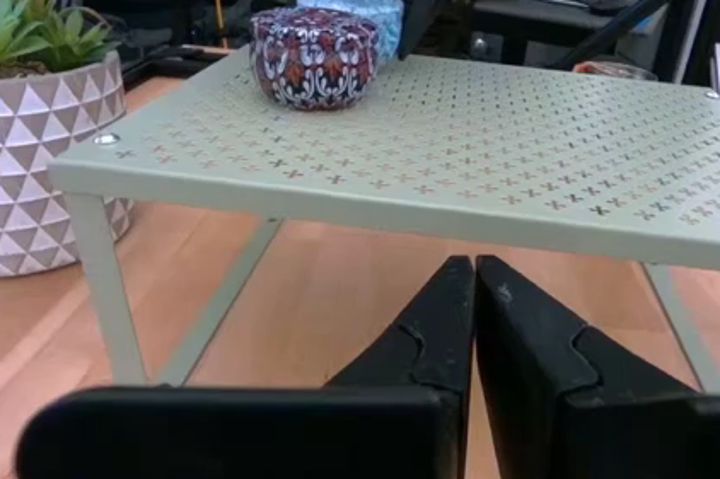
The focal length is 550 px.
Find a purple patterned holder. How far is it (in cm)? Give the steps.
Pixel: (313, 46)
Edges: (251, 58), (376, 58)
Size in the image = 376 - 251 = 125 px
Actual size ≈ 5.6 cm
Depth = focal length × actual size / size in the image = 550 × 5.6 / 125 = 24.6 cm
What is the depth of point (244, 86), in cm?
27.1
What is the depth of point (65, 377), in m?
0.27
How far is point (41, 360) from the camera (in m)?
0.28
